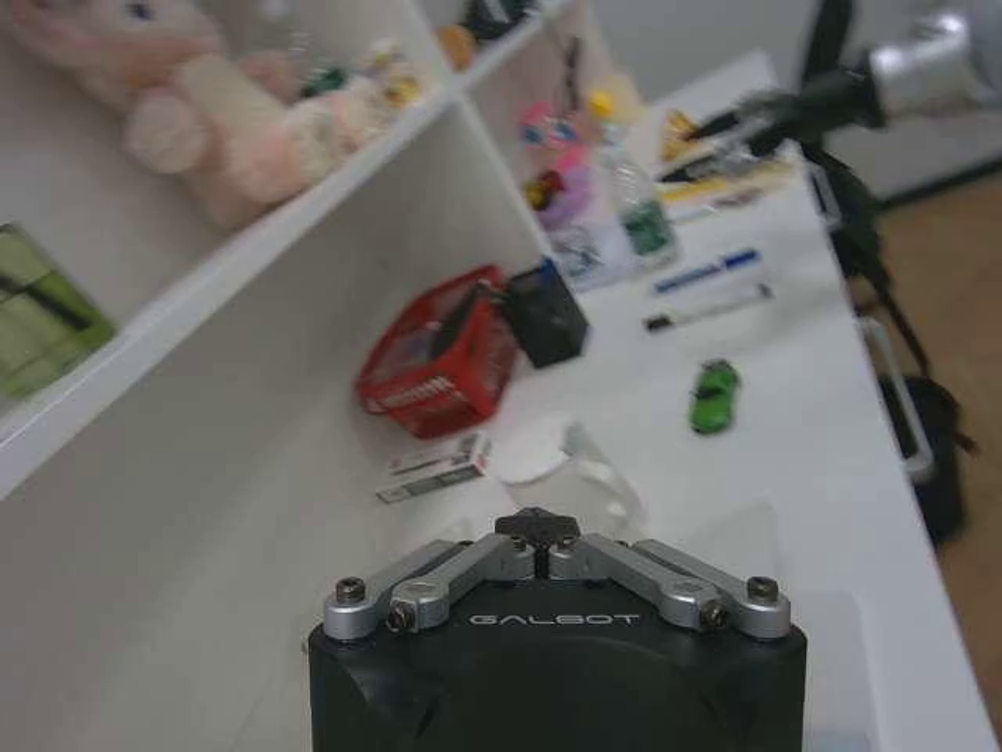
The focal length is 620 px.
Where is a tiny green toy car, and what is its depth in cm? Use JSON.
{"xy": [713, 394], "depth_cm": 57.0}
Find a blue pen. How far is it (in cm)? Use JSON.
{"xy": [710, 270], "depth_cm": 77.6}
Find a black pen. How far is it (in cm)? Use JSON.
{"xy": [706, 309], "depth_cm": 71.2}
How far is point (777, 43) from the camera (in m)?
1.738
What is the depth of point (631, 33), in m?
1.806
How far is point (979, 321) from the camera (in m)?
1.432
